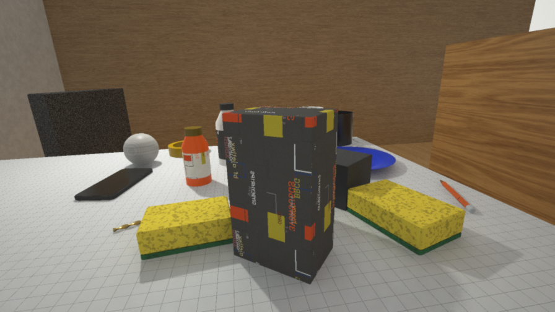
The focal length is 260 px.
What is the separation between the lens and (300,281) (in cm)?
24.4

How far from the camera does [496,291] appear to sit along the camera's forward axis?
227 mm

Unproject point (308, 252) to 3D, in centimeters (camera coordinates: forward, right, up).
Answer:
(23.0, 2.7, -8.5)

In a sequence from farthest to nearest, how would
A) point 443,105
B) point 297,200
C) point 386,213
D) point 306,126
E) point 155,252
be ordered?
point 443,105, point 386,213, point 155,252, point 297,200, point 306,126

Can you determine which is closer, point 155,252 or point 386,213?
point 155,252

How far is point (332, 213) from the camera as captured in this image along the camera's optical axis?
10.77 inches

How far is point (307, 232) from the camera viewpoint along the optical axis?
0.23m

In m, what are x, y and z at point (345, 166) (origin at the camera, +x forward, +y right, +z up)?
(0.353, 0.091, -0.014)

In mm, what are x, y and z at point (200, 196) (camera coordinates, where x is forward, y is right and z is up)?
(430, -126, -66)

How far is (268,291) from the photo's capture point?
0.764ft

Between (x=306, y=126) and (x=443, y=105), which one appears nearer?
(x=306, y=126)

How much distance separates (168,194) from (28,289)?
0.21 meters

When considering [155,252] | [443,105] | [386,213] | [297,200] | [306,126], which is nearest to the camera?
[306,126]

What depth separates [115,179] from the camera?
1.624 feet

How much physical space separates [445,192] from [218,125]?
0.43 m

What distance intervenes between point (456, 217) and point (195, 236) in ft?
0.94

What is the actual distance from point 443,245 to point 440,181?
19.6 centimetres

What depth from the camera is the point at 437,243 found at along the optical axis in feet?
0.93

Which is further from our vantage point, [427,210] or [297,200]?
[427,210]

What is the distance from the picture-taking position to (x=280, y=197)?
0.23 metres

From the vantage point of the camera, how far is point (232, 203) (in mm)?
263

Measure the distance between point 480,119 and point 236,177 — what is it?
0.76 meters

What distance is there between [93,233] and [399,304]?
1.159 feet
